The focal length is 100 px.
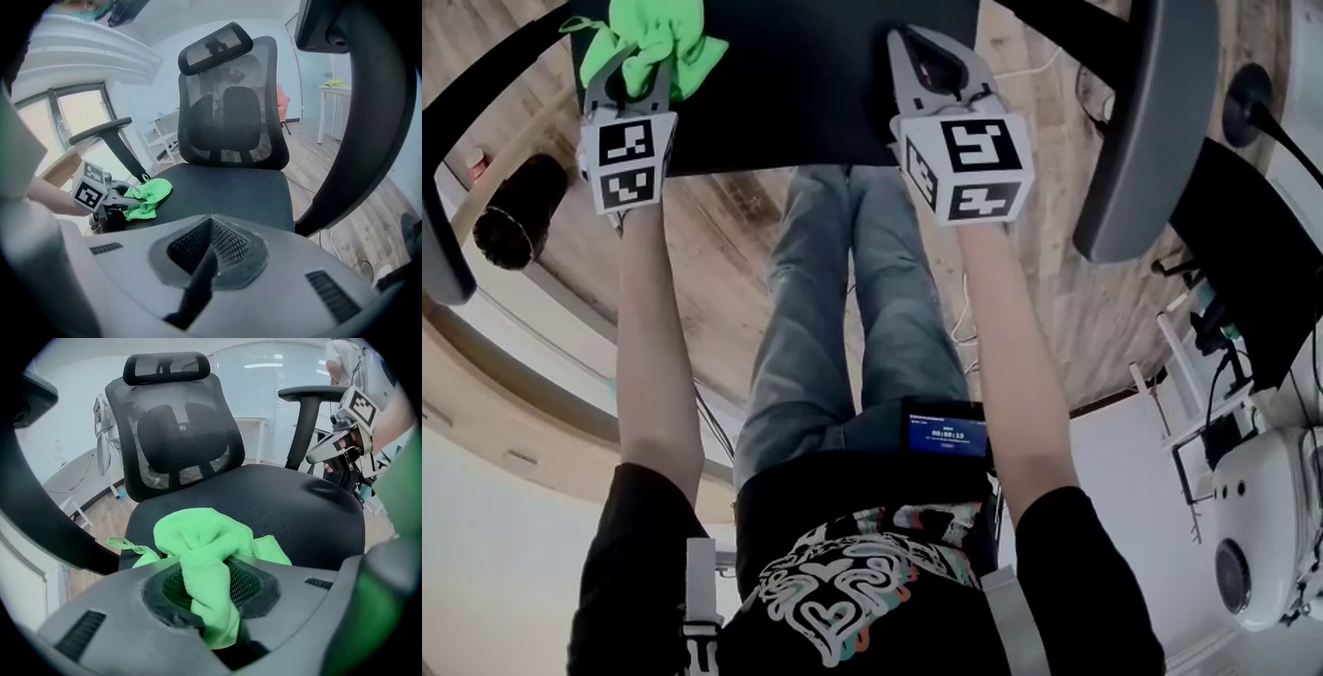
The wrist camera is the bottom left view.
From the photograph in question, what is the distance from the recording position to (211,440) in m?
0.352

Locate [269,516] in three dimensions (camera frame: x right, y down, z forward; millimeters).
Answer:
(101, 20, 157)

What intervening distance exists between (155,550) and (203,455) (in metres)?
0.356

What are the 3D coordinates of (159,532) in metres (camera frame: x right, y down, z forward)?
(-0.069, 0.036, 0.122)

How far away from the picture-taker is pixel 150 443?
0.257m

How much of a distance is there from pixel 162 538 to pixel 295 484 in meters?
0.314

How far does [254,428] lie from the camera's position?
4.744ft

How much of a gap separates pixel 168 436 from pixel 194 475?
0.171 metres

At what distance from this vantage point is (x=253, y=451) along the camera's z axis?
5.683 feet

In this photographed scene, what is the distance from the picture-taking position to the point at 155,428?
256 mm

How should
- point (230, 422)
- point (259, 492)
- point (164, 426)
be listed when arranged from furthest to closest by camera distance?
point (230, 422)
point (164, 426)
point (259, 492)

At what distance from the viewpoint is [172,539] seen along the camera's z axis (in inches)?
4.50

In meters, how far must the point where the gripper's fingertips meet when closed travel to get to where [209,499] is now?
0.136

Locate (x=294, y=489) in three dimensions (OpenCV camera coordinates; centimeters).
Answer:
(20.1, -3.8, 19.9)

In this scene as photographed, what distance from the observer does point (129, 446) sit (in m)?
0.227

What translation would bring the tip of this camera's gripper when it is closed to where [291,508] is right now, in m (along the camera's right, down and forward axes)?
(0.145, -0.048, 0.048)

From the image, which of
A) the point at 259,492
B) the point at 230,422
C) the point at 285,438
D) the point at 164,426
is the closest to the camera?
the point at 259,492

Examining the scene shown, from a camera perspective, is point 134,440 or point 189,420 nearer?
point 134,440

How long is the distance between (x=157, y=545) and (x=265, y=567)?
12.0 cm

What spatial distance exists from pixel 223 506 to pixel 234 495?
0.153 ft

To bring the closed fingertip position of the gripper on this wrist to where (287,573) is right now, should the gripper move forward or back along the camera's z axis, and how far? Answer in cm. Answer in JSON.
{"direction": "back", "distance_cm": 6.0}

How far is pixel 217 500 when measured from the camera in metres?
0.220

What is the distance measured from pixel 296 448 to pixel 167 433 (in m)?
0.436

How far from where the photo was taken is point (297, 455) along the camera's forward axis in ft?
0.833

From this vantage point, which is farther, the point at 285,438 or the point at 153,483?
the point at 285,438

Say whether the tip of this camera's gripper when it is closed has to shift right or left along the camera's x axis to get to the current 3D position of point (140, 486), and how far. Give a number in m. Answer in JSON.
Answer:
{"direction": "left", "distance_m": 0.241}

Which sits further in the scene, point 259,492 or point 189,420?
point 189,420
